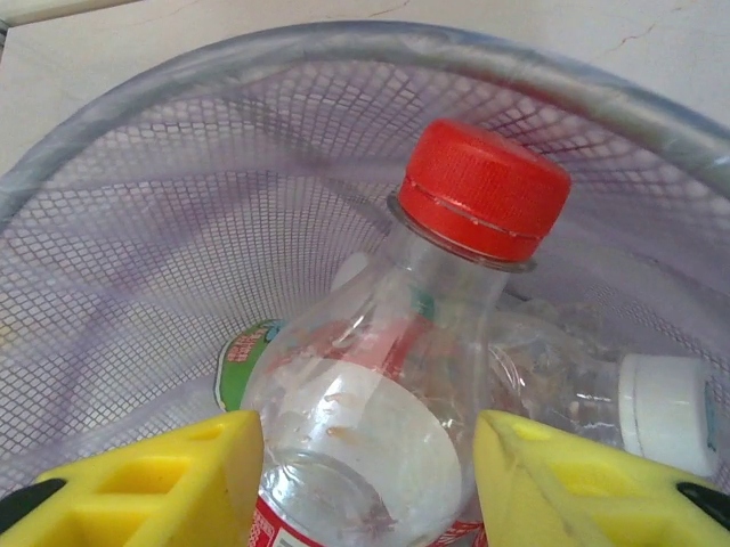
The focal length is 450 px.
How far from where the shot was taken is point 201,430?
3.18 inches

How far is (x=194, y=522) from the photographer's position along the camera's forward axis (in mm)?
60

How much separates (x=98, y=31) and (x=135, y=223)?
579 millimetres

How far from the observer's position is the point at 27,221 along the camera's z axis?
0.14 metres

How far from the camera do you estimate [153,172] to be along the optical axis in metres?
0.14

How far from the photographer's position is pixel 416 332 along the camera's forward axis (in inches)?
3.85

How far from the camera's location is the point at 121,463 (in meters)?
0.07

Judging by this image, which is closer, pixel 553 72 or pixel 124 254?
pixel 553 72

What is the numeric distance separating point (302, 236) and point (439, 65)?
0.422 ft

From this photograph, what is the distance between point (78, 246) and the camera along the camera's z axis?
6.05 inches

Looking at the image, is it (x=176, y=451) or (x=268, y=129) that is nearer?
(x=176, y=451)

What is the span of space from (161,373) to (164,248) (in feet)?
0.24

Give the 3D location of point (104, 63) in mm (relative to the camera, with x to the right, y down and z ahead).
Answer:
(-329, -268, 565)

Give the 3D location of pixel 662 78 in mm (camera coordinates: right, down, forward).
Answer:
(216, -141, 320)

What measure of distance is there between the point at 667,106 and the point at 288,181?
120mm

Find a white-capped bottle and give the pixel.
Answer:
(570, 382)

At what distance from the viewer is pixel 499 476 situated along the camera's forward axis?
79 mm
